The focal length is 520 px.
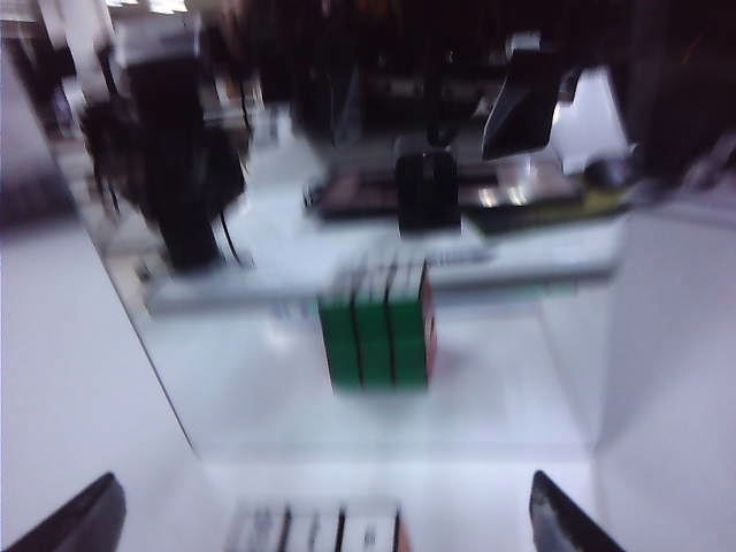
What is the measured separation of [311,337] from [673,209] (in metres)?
0.255

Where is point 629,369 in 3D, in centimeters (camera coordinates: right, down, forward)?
(13.0, 4.9, 26.8)

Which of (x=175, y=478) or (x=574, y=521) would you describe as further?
(x=175, y=478)

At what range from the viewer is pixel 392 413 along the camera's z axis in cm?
27.2

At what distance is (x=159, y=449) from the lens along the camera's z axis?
284 mm

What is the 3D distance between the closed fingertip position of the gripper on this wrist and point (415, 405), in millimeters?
183

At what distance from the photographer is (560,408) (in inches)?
10.12

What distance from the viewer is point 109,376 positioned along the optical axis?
0.332 m

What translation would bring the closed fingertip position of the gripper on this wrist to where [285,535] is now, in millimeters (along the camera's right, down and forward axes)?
(-31, 80, 140)

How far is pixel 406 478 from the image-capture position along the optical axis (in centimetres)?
24.5

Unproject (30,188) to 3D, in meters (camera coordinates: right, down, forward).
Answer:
(-0.336, -0.084, 0.512)

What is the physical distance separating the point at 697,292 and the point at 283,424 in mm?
243

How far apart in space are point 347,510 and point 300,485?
0.027m

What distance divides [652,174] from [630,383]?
0.174m

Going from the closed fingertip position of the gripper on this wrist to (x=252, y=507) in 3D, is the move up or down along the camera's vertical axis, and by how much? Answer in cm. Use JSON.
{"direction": "down", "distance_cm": 7.3}

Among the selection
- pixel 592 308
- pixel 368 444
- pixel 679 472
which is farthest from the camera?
pixel 592 308

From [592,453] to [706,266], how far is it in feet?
0.493

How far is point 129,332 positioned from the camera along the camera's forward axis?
0.362 metres

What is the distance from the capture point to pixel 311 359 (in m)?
0.313

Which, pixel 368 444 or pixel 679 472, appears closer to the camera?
pixel 679 472

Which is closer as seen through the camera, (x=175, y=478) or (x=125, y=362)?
(x=175, y=478)

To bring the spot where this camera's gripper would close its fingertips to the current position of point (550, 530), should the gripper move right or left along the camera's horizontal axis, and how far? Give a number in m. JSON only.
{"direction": "right", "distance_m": 0.036}

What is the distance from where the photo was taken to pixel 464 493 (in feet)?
0.772

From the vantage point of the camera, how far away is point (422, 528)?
227mm

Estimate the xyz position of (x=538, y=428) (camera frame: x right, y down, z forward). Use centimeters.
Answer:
(7.8, 7.4, 25.1)

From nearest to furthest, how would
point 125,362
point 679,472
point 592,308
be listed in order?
point 679,472 → point 592,308 → point 125,362

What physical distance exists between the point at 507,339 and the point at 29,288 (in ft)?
1.239
